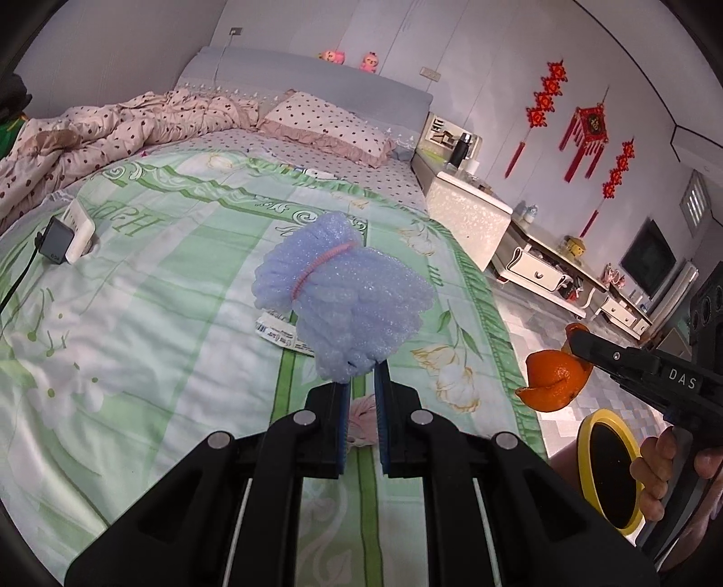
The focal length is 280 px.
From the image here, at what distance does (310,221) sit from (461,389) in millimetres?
431

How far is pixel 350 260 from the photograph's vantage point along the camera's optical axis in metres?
0.12

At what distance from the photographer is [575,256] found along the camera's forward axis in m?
2.20

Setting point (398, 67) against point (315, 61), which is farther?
point (398, 67)

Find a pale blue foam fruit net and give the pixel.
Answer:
[348,294]

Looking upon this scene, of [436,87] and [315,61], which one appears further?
[436,87]

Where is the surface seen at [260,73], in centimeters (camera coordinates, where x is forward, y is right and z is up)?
(143.2, -74.1, 158.9)

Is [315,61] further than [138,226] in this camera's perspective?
Yes

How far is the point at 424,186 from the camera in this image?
1261 mm

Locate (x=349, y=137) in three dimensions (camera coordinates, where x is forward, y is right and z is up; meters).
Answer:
(1.363, -0.076, 0.864)

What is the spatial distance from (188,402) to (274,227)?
36.7 centimetres

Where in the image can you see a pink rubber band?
[330, 253]

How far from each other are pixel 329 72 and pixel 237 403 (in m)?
2.14

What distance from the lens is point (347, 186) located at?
2.954 ft

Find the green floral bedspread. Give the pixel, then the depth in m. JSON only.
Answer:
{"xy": [158, 316], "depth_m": 0.265}

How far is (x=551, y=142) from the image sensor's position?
5.999 feet

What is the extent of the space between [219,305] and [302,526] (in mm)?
267

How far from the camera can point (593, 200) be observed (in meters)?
2.07

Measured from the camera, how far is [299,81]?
1.49 m

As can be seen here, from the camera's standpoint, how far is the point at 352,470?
214mm
